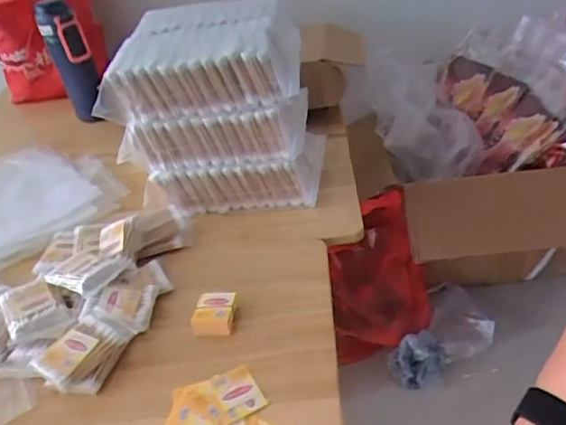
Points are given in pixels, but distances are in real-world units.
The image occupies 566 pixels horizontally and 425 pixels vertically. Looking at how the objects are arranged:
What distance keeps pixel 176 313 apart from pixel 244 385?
14.4 centimetres

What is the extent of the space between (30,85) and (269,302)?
867mm

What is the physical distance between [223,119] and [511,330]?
790 mm

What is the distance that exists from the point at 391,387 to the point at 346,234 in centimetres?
54.2

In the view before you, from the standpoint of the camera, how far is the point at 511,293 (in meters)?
1.186

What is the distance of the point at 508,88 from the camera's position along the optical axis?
1133 millimetres

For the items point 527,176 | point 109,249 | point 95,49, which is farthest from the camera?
point 95,49

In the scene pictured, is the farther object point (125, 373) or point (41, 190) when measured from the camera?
point (41, 190)

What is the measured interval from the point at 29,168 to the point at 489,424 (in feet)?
3.051

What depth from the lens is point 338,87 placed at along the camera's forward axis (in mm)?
1028

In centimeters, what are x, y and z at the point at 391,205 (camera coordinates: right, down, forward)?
(21.9, -1.4, 107.6)

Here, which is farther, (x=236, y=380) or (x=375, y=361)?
(x=375, y=361)

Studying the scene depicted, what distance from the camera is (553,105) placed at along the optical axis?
1.051 m

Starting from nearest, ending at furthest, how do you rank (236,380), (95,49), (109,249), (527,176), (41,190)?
1. (236,380)
2. (109,249)
3. (41,190)
4. (527,176)
5. (95,49)

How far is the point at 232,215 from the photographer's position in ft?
2.457

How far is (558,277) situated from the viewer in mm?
1151

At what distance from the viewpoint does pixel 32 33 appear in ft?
3.453

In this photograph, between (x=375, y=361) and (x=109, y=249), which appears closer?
(x=109, y=249)

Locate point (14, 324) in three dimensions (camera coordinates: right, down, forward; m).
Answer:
(-0.284, 0.118, 0.588)

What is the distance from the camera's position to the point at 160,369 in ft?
1.832

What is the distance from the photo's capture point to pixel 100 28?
1266 millimetres

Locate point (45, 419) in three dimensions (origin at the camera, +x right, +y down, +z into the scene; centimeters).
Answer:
(-22.3, 19.5, 52.1)

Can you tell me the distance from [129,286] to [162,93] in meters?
0.233
